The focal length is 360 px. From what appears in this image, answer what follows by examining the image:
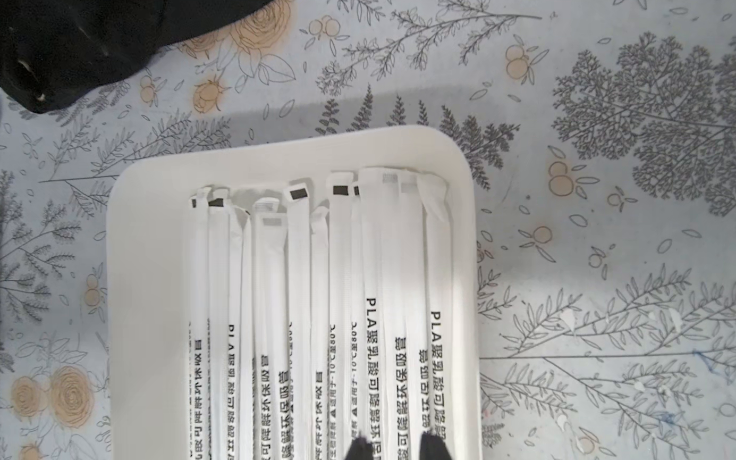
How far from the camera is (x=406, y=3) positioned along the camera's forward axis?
199 millimetres

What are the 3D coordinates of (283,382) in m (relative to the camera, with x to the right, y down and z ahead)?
(-0.046, 0.079, 0.196)

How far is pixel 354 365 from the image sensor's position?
188 millimetres

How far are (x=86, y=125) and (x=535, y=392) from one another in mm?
318

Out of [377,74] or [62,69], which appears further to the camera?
[62,69]

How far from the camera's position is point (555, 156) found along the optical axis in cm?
17.1

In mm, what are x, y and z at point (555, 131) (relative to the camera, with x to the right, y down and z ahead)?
(93, -45, 172)

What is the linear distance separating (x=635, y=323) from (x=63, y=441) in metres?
0.357

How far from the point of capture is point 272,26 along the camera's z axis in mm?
222

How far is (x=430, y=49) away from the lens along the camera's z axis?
7.62 inches

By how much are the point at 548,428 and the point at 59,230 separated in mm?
326

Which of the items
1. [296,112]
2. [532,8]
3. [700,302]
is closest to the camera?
[700,302]

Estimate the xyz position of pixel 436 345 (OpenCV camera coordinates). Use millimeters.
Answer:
(35, 55, 176)

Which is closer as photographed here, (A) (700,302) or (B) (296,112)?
(A) (700,302)

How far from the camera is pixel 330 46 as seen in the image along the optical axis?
8.28 inches

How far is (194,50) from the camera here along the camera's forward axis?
237 mm

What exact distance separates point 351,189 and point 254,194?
0.057 meters

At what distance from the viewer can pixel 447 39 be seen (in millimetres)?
191

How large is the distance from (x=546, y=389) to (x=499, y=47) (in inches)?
6.35

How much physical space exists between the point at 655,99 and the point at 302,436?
0.237m

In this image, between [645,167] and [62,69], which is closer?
[645,167]

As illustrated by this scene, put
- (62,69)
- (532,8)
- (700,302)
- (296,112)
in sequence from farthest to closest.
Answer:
1. (62,69)
2. (296,112)
3. (532,8)
4. (700,302)

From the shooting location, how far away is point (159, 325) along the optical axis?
0.211 m
